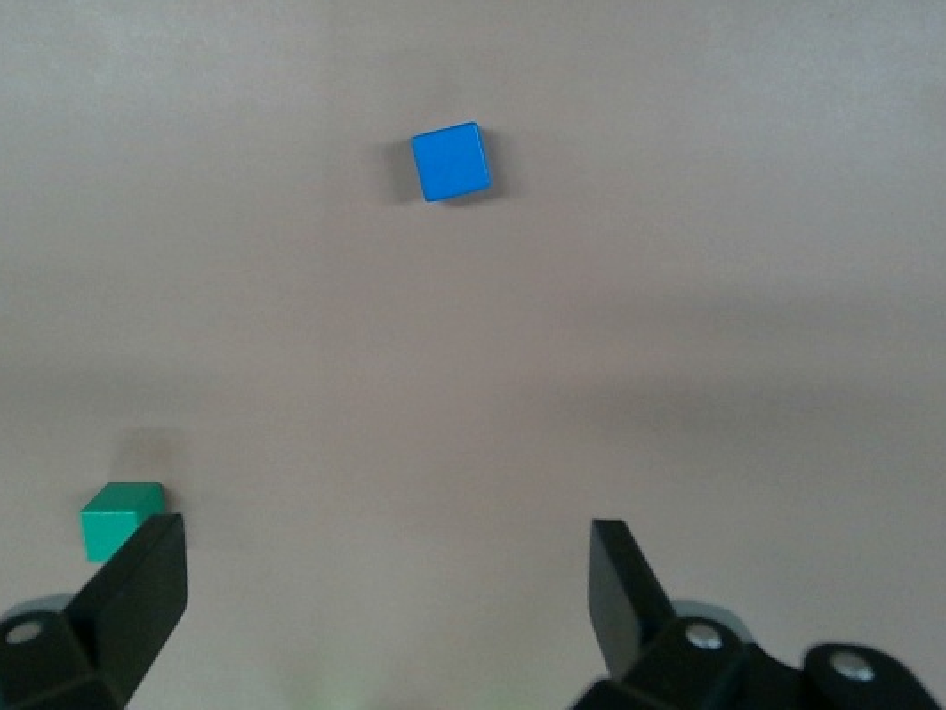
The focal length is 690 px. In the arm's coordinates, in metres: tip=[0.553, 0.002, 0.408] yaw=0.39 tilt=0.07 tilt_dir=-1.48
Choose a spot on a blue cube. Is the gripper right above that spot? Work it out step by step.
Blue cube: pixel (450, 162)
Going straight down, the gripper lands at: (432, 265)
Gap right in the picture ≈ 0.016 m
Gap up in the picture ≈ 0.083 m
Picture right, in the arm's axes = (cos(yaw), sin(yaw)) = (cos(0.39), sin(0.39)) = (0.925, 0.380)
Picture up, in the arm's axes = (-sin(yaw), cos(yaw)) = (-0.380, 0.925)
Move = gap right * picture right + gap up * picture up = 0.016 * (0.925, 0.380) + 0.083 * (-0.380, 0.925) = (-0.017, 0.083) m
Target = tip + move = (0.553, 0.002) + (-0.017, 0.083) = (0.536, 0.085) m
Distance to move = sqrt((-0.017)^2 + 0.083^2) = 0.085 m
Lined up (within 0.02 m)? 0.085 >= 0.02, so no
